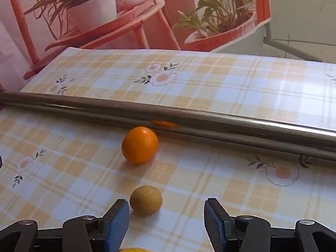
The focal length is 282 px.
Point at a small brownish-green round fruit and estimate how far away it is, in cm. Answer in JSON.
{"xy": [145, 200], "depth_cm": 23.9}
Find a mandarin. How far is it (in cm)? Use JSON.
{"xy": [139, 145], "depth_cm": 27.8}
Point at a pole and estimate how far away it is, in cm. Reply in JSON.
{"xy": [253, 126], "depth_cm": 25.4}
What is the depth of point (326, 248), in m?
0.072
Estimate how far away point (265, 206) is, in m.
0.223
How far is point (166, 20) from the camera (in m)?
0.823
